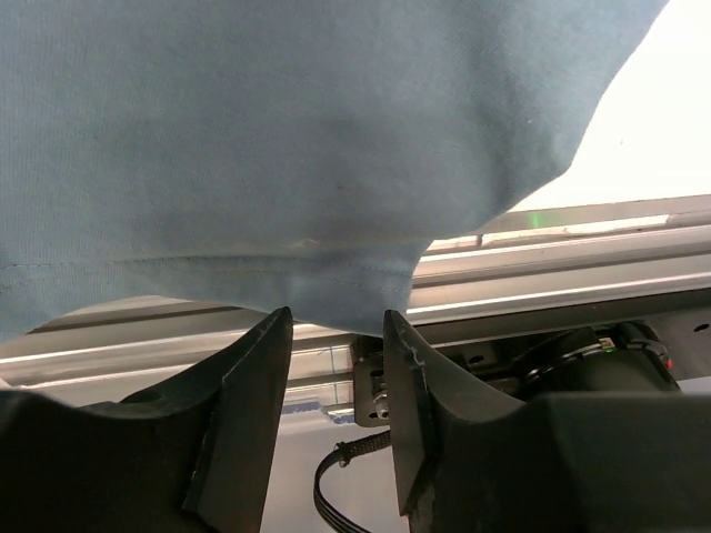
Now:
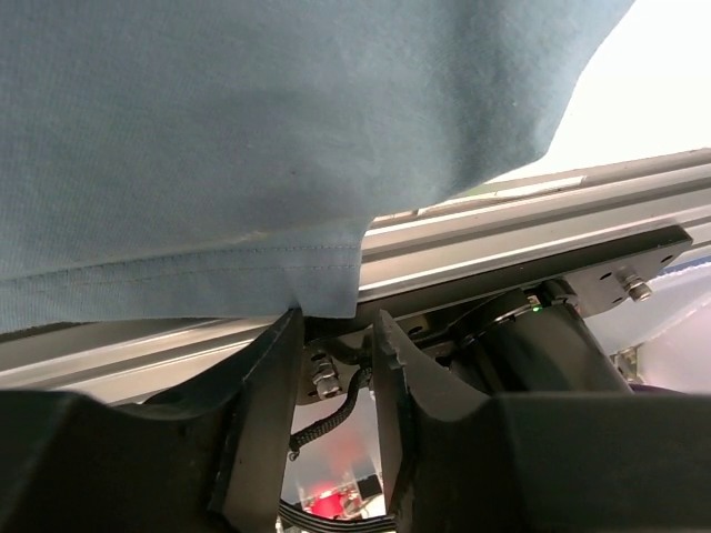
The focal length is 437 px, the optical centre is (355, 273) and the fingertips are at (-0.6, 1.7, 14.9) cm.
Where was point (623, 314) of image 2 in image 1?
out of view
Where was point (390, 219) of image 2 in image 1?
[453, 247]
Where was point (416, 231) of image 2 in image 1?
[478, 260]
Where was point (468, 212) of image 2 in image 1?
[533, 246]
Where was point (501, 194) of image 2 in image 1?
[571, 230]
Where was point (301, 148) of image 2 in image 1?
[346, 167]
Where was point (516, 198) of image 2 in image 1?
[588, 234]
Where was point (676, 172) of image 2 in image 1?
out of view
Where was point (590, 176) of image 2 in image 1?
[677, 216]
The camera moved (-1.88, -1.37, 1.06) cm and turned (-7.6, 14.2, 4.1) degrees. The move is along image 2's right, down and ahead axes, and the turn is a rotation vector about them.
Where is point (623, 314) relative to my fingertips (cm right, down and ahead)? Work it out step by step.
Same point in image 1: out of view, so can't triangulate
Depth ≈ 32.2 cm
Right of the camera ≈ 20.0 cm
Down from the camera ≈ 3.1 cm
From the fingertips = (right, down, depth) - fingertips = (20.0, 3.1, 32.2) - (-0.6, 1.7, 14.9) = (20.6, 1.4, 17.3) cm
Between the fingers? no
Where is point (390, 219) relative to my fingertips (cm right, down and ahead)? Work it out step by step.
Same point in image 1: (453, 247)
Lens distortion: small
Without the rotation = (453, 247) rotated by (7.6, -14.2, -4.1) degrees = (340, 186)
Disparity in x = 340 - 390 = -50 px
Pixels from centre = 340 - 355 = -15 px
Depth = (focal length * move right - pixels from centre * move ahead) / disparity = (437 * (-1.88) - (-15) * 1.06) / (-50) = (-821.56 - (-15.9)) / (-50) = -805.66 / (-50) = 16.1 cm
Right of the camera = (x - centre x) * depth / focal length = (390 - 355) * 16.1 / 437 = 1.3 cm
Down from the camera = (y - centre y) * depth / focal length = (219 - 273) * 16.1 / 437 = -2.0 cm
From the fingertips = (right, down, depth) - fingertips = (1.3, -2.0, 16.1) - (-0.6, 1.7, 14.9) = (1.9, -3.7, 1.2) cm
Between the fingers? no
